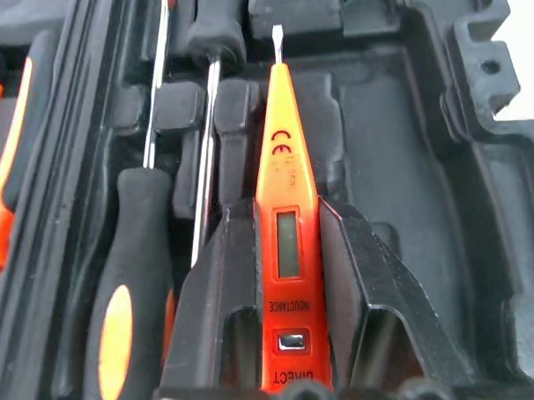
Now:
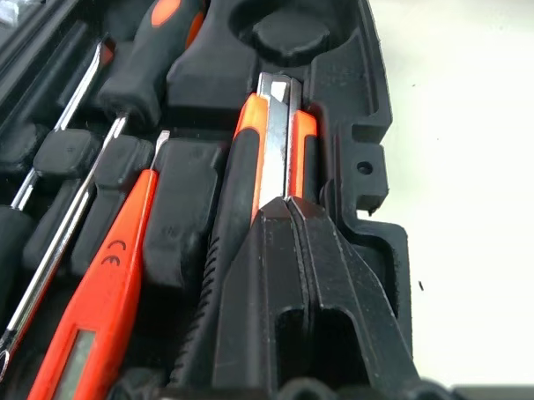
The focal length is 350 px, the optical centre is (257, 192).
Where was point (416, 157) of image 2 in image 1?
[520, 45]
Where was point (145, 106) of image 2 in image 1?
[235, 44]
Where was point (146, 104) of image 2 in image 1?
[236, 42]
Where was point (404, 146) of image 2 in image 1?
[506, 36]
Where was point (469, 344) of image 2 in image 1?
out of view
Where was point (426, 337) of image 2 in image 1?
out of view
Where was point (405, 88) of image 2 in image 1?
out of view
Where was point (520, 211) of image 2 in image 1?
out of view
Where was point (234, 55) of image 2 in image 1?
out of view
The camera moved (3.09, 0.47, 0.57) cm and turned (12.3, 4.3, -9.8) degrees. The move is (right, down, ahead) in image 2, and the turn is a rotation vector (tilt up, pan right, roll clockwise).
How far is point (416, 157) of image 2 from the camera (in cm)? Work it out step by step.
Match in image 1: (520, 45)
Lens distortion: too large to triangulate
Depth ≈ 13.5 cm
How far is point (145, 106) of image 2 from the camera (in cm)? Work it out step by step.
Match in image 1: (235, 44)
Lens distortion: small
Corrected for the turn = (235, 44) rotated by (-12.3, -4.3, 9.8) degrees = (229, 122)
Shift in x = 229 − 145 = 84 px
Pixels from centre = 229 − 257 = -28 px
Depth = (focal length × move right − pixels from centre × move ahead) ÷ shift = (350 × 3.09 − (-28) × 0.57) ÷ 84 = (1081.5 − (-15.96)) ÷ 84 = 1097.46 ÷ 84 = 13.1 cm
